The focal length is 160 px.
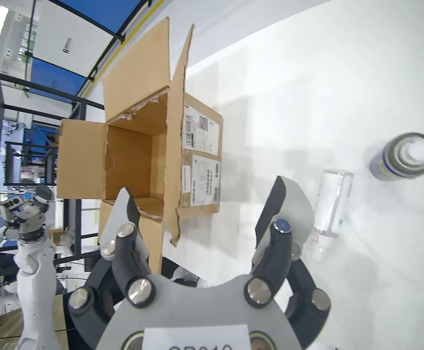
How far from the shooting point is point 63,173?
1.376ft

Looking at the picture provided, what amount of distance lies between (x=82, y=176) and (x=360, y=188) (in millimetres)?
604

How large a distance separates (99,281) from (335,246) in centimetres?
30.2

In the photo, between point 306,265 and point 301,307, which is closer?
point 301,307

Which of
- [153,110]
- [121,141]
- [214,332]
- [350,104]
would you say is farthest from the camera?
[121,141]

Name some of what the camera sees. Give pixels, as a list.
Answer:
- clear bottle (332, 205)

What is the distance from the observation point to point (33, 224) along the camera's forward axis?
1.382ft

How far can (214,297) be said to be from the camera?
0.056 metres

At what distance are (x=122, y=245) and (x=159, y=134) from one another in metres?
0.507

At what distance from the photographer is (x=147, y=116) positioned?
0.389 m

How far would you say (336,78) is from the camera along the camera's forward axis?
239 millimetres

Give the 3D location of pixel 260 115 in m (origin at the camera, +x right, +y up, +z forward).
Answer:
(0.105, 0.118, 0.320)

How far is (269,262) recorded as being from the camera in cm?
6.6

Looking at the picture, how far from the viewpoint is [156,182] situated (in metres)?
0.538

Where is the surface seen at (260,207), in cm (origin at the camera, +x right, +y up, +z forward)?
(10.2, -6.8, 31.6)

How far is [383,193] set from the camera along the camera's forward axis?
0.665 ft

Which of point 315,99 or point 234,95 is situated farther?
point 234,95

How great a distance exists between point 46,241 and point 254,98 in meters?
0.713
